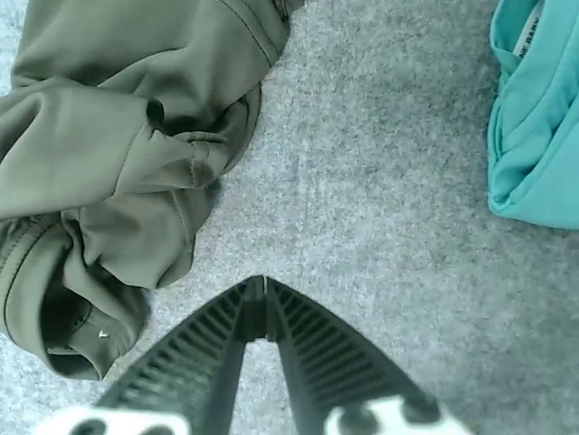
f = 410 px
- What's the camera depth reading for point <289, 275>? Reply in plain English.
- Close to 21.1 cm.
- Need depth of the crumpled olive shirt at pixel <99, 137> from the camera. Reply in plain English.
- Depth: 15.9 cm.
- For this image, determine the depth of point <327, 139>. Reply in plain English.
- It's about 19.8 cm away.
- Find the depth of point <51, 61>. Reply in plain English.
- Somewhere near 18.7 cm.
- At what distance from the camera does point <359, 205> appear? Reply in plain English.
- It's 19.8 cm away.
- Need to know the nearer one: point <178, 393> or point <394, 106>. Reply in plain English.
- I'd say point <178, 393>.
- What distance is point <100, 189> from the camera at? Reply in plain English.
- It's 16.3 cm away.
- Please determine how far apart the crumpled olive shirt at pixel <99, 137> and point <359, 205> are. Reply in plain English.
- They're about 11.7 cm apart.
